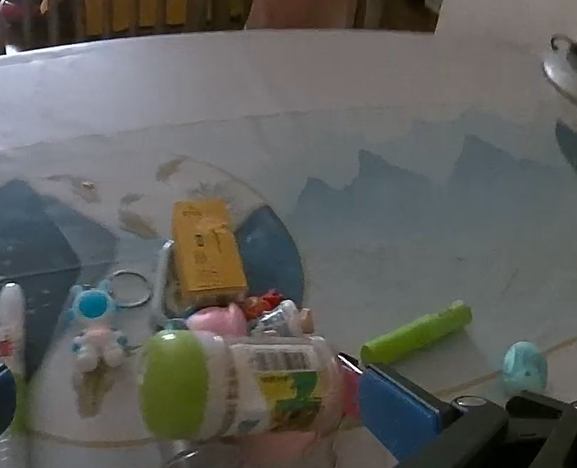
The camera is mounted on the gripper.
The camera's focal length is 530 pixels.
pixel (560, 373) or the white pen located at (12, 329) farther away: pixel (560, 373)
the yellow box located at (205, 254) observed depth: 28.9 cm
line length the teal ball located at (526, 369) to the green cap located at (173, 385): 22.2 cm
